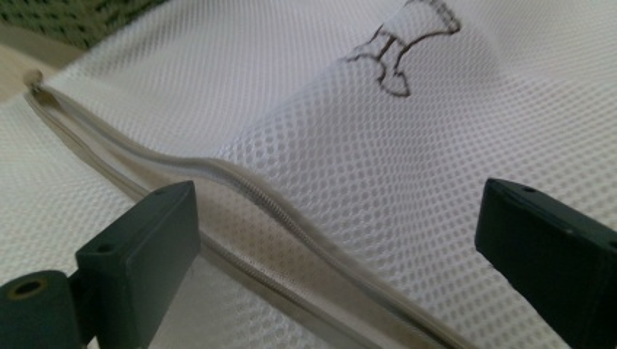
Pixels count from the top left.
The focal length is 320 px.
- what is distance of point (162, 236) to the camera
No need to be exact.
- Approximately 7 centimeters
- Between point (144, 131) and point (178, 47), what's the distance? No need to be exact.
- Approximately 8 centimeters
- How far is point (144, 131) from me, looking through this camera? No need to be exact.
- Approximately 18 centimeters
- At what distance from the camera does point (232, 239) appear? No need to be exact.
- Approximately 13 centimeters
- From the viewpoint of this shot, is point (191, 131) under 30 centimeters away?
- Yes
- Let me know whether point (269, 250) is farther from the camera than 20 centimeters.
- No
